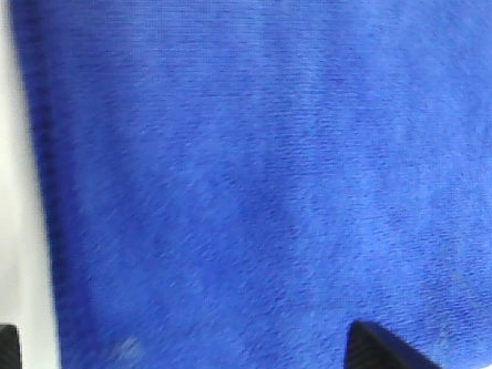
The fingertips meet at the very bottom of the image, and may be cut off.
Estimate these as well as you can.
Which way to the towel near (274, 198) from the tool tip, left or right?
right
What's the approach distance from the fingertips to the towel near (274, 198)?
5.7 cm
